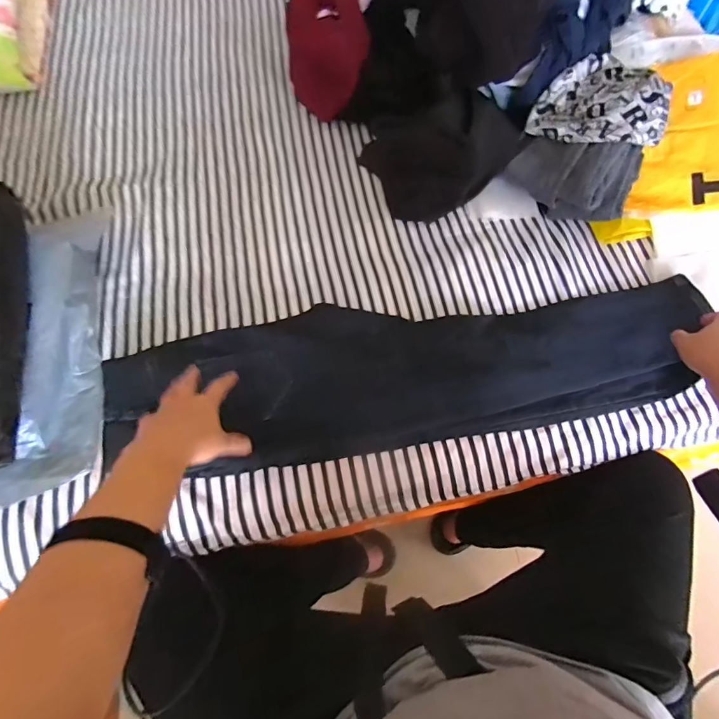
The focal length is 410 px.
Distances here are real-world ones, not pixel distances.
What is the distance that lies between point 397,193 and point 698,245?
54.0 cm

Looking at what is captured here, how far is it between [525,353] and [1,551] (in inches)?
29.96

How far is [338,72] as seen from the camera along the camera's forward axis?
2.313 ft

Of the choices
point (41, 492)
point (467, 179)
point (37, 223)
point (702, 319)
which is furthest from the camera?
point (37, 223)

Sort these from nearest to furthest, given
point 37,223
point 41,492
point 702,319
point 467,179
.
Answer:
point 702,319
point 41,492
point 467,179
point 37,223

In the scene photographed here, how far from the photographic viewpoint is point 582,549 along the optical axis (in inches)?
23.24

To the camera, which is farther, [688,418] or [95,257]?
[95,257]

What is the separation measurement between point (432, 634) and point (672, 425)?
44.8 centimetres

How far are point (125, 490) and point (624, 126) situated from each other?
81.2cm

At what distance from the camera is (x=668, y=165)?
65.0 cm

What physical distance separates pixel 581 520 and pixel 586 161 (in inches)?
22.24

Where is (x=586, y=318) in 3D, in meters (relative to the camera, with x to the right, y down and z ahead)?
(0.377, -0.069, 0.633)

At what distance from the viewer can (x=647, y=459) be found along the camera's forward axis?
0.577 metres

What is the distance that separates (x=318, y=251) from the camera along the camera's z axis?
2.379 ft

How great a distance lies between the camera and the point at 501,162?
2.294 ft

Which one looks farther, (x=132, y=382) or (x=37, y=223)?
(x=37, y=223)

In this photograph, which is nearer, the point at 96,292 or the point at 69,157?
the point at 96,292

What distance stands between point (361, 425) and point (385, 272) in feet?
0.870

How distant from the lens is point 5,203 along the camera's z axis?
0.616 m

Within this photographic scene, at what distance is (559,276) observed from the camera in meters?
0.663

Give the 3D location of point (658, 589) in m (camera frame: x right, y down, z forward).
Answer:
(0.388, 0.295, 0.515)

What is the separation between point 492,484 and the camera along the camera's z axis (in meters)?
0.585

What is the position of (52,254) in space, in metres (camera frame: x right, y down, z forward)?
(-0.457, -0.163, 0.658)
